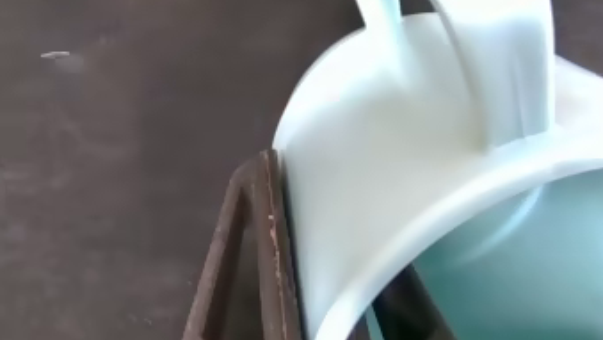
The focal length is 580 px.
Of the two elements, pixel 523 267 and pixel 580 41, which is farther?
pixel 580 41

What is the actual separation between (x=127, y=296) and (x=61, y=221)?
34mm

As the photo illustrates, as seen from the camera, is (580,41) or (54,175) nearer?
(54,175)

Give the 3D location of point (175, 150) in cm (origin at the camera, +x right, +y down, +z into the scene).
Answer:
(-3.9, -0.6, 17.6)

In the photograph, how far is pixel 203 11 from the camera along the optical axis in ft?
0.54

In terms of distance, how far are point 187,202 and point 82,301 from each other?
5.0cm

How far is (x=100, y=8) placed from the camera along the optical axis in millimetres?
159

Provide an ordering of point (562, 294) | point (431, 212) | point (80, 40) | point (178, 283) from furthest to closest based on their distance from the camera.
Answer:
point (178, 283), point (80, 40), point (562, 294), point (431, 212)

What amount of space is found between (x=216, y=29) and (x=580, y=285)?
114mm

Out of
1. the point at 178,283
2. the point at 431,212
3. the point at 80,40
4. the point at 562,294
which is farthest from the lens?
the point at 178,283

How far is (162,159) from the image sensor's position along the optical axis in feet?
0.58

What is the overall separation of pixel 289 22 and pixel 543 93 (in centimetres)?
10.9

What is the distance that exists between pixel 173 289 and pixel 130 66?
0.07 m

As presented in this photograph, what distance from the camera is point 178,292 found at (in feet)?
0.63

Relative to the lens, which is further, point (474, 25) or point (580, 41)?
point (580, 41)

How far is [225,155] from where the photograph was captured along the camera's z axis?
0.589 ft

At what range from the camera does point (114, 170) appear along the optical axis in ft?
0.57

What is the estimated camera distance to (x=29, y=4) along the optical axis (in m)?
0.15

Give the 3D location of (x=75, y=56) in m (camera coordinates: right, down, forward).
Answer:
(-0.065, -0.033, 0.162)

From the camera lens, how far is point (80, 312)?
186 mm

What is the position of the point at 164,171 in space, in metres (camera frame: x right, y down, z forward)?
(-0.043, 0.001, 0.177)

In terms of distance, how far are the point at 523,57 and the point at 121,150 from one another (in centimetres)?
13.0

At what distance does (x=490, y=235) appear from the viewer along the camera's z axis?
0.14 m
